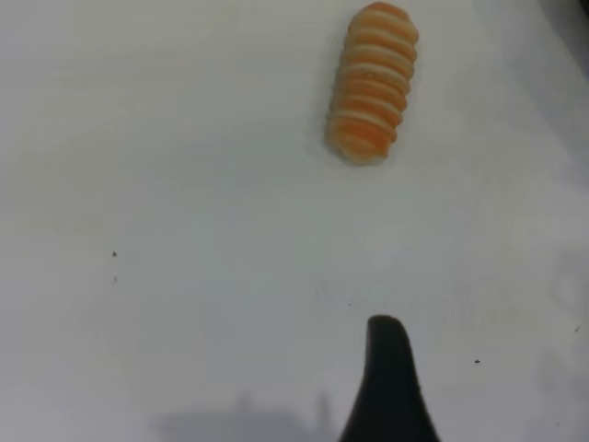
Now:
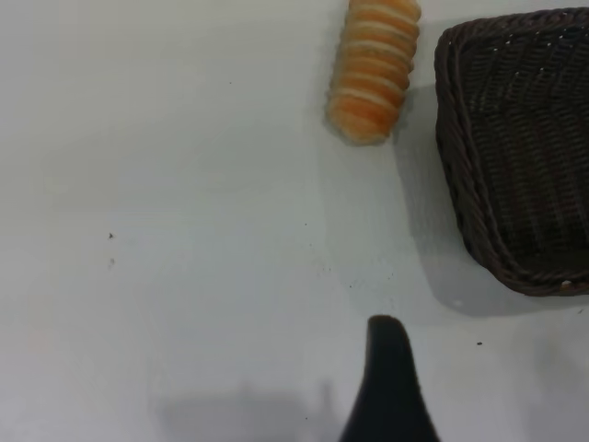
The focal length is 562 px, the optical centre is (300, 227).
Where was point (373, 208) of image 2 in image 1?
[372, 227]
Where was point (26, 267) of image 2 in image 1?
[28, 286]
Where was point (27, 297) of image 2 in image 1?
[29, 317]
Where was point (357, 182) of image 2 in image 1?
[357, 202]
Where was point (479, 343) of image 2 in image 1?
[478, 362]
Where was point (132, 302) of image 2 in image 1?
[133, 321]
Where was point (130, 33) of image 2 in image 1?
[133, 56]
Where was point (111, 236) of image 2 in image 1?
[114, 254]
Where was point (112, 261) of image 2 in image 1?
[114, 280]
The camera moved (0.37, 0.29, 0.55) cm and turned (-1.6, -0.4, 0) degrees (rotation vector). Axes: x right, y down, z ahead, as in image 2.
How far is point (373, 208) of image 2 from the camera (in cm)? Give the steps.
Same point in image 1: (372, 227)
Lens distortion: small
Corrected for the turn = (372, 227) rotated by (1.6, 0.4, 0) degrees = (376, 211)
Disparity in x = 376 − 373 = 3 px, too small to triangulate
Depth ≈ 46.3 cm
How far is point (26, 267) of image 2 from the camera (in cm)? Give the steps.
Same point in image 1: (28, 286)
Lens distortion: small
Corrected for the turn = (28, 286) rotated by (1.6, 0.4, 0) degrees = (34, 270)
Disparity in x = 34 − 26 = 8 px, too small to triangulate
Depth ≈ 43.5 cm
